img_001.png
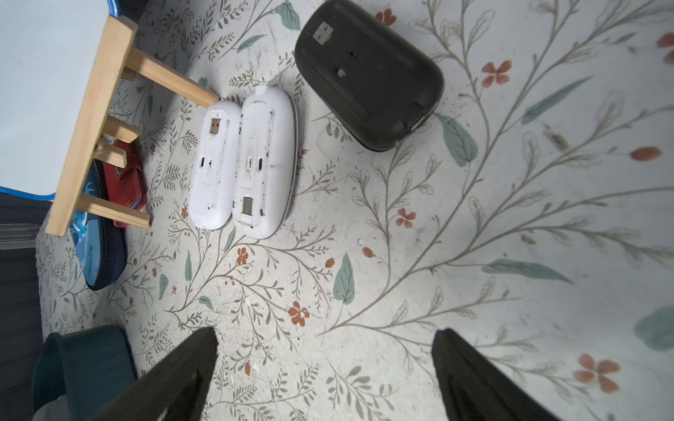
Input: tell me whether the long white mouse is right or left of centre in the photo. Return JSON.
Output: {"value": "left"}
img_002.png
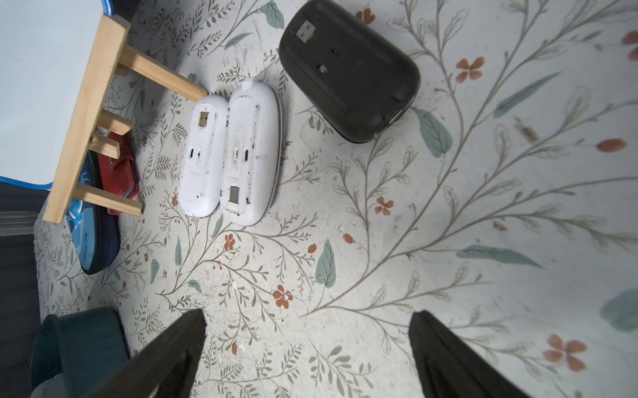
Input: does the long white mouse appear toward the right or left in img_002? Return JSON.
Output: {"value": "left"}
